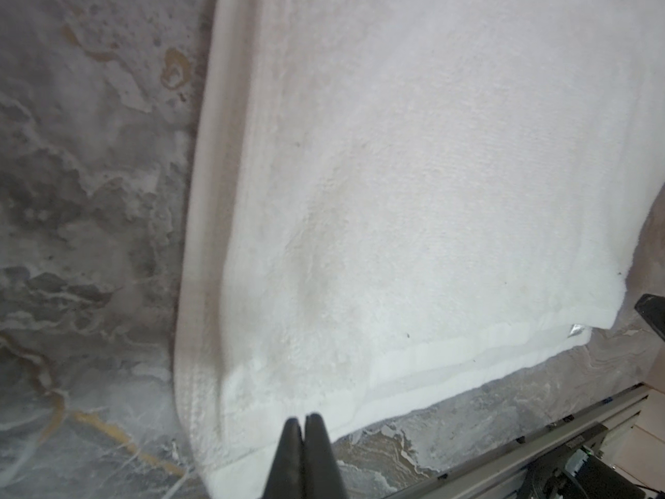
How far is the white towel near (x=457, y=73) laterally from where the fingertips are? Round it. Tell me briefly.
Approximately 2 in to the right.
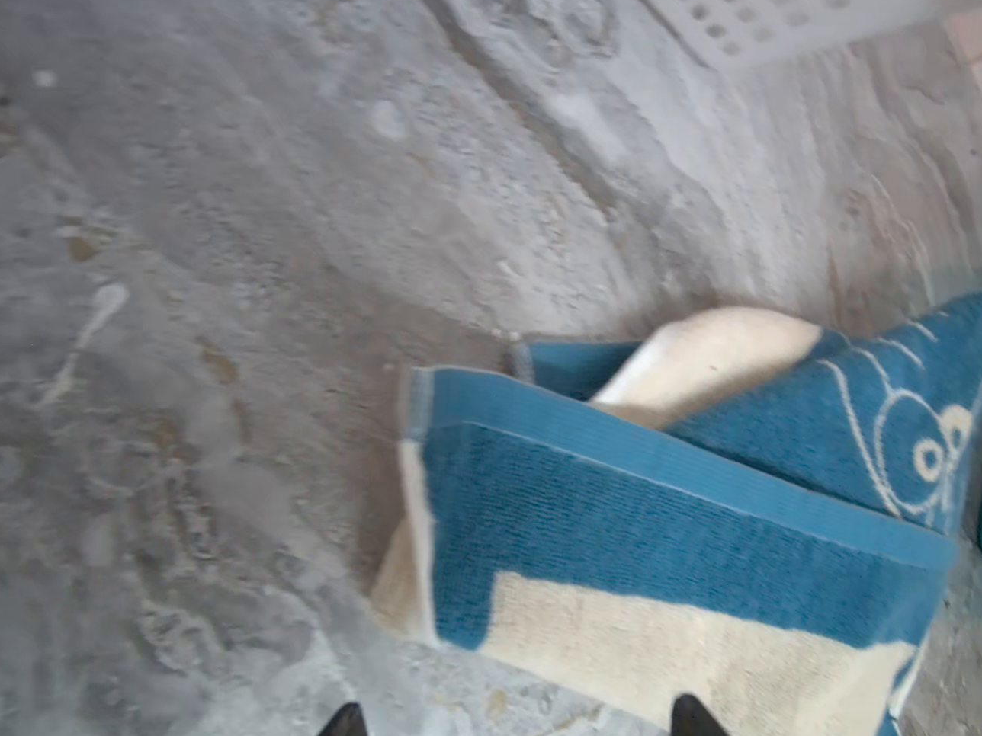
How far is the white basket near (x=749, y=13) laterally from where the fingertips are? Round it. Tell me briefly.
Approximately 3 in to the right.
